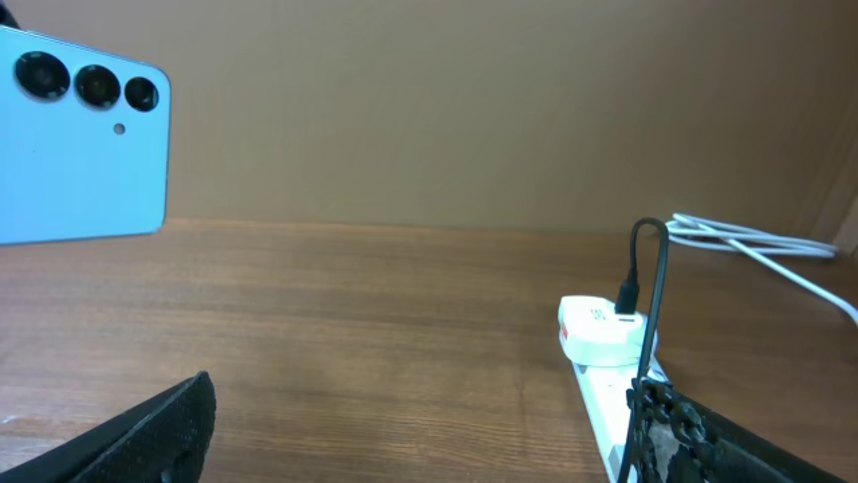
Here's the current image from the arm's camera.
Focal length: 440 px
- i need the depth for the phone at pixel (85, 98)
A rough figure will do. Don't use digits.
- one hundred fifty-eight millimetres
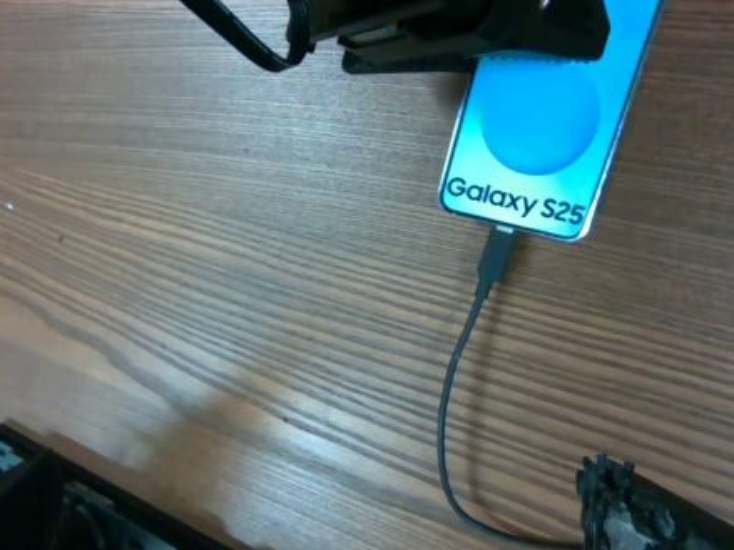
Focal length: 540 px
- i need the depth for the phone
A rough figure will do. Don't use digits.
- two hundred forty millimetres
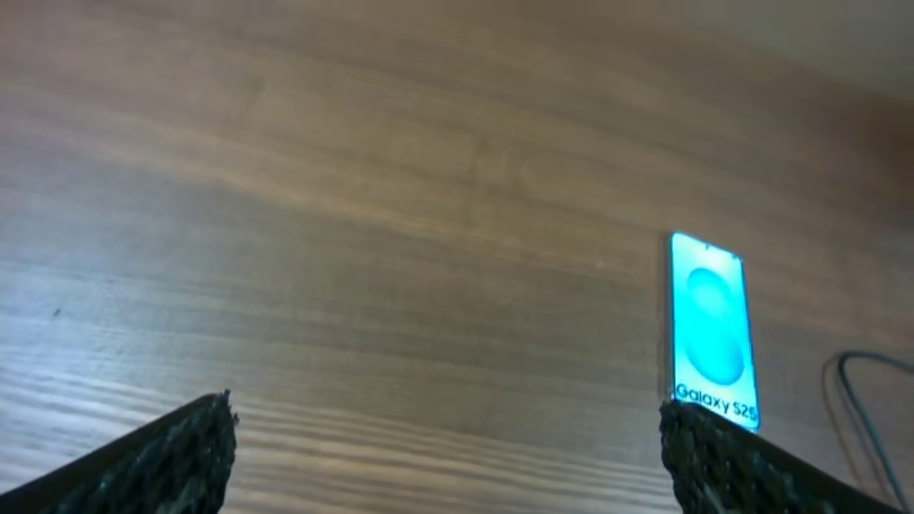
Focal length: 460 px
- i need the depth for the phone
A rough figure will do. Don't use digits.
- three hundred fifty millimetres
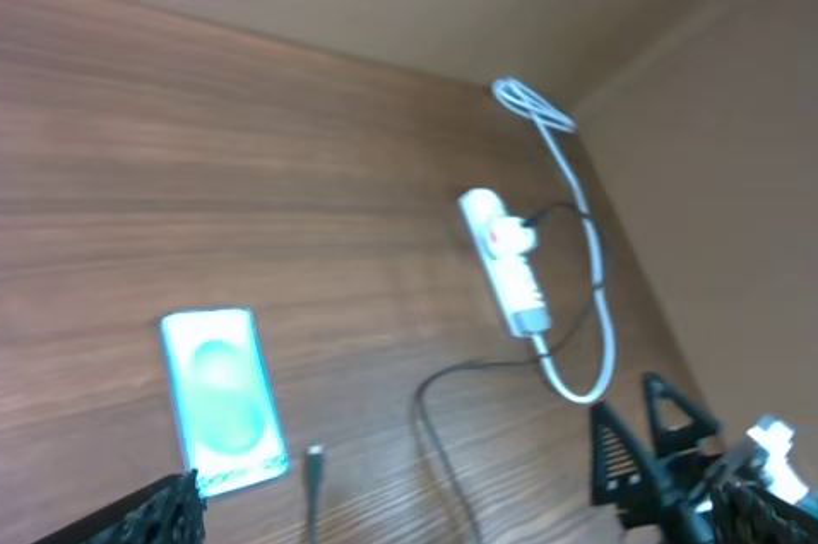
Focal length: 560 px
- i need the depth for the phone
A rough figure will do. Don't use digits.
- four hundred thirty-three millimetres
